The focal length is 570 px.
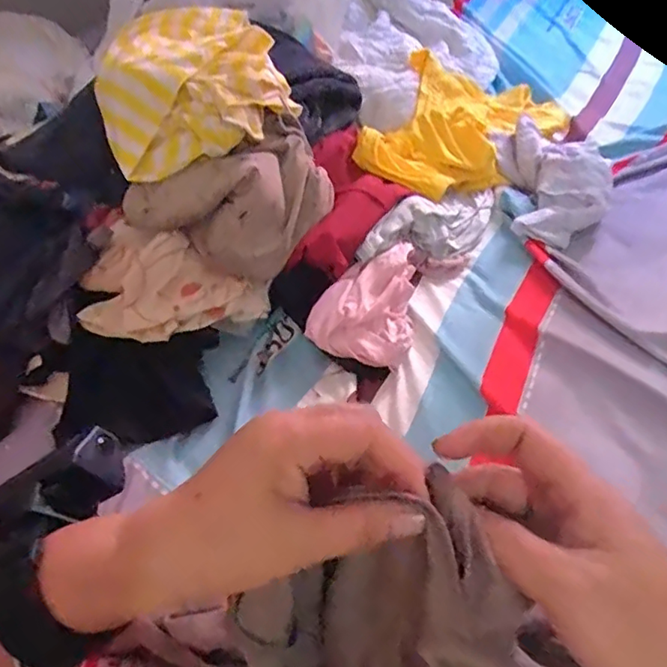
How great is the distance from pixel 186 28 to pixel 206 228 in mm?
238

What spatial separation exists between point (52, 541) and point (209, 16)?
0.596m

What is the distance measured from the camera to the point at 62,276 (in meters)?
0.552

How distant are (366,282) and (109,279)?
24.8 centimetres

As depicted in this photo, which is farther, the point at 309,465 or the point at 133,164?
the point at 133,164

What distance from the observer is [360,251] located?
568mm

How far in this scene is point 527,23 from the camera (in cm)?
105.0

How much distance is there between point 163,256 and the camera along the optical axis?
1.789ft

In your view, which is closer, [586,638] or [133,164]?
[586,638]

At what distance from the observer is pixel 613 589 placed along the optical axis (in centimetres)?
20.0

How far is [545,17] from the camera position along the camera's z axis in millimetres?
1044

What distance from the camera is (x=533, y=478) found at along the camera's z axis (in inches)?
9.20

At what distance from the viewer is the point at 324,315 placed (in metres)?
0.549

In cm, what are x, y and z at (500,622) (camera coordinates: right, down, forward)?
(6.2, 10.7, 21.3)

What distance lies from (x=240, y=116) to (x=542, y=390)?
1.171 feet

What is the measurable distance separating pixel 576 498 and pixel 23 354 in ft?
1.706

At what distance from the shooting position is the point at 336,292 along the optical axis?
55.5 cm

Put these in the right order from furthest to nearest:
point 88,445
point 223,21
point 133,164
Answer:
point 223,21
point 133,164
point 88,445

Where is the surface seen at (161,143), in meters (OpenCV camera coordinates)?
(-0.162, -0.179, 0.540)

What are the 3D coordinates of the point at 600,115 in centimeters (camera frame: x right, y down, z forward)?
(38.4, -31.4, 82.2)

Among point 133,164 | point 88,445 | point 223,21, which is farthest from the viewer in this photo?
point 223,21

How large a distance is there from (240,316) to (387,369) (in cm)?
15.5

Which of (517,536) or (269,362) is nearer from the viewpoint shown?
(517,536)
